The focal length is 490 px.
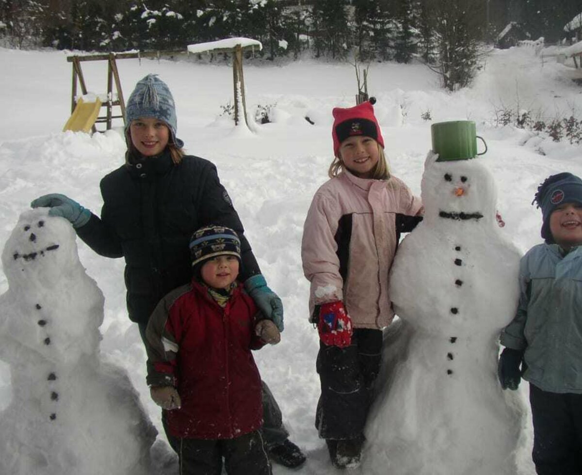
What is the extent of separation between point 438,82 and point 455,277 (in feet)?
72.0

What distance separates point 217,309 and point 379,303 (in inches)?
26.1

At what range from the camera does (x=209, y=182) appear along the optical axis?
2.03m

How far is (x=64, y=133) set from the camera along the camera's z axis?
7.86 metres

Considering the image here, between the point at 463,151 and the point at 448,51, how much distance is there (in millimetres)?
21241

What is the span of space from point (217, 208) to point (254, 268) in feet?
0.95

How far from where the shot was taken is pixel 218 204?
2.01 metres

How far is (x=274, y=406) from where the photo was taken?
7.56ft

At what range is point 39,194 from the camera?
221 inches

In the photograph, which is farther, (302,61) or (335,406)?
(302,61)

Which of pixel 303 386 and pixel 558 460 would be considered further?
pixel 303 386

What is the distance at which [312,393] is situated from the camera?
9.22 feet

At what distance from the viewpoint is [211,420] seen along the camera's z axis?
184 cm

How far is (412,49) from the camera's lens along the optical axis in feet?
80.1

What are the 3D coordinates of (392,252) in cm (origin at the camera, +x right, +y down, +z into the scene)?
(42, 6, 205)

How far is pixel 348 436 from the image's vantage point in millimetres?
2037

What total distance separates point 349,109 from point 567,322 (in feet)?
3.83

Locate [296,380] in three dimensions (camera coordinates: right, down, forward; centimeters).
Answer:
(3, 85, 291)

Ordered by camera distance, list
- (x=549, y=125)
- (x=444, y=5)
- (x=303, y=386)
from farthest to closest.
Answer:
(x=444, y=5), (x=549, y=125), (x=303, y=386)

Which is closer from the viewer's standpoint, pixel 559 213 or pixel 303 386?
pixel 559 213

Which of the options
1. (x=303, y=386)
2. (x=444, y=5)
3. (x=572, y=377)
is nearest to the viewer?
(x=572, y=377)

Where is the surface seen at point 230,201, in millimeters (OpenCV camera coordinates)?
(-259, -153, 2104)

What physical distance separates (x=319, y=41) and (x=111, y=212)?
2497 centimetres
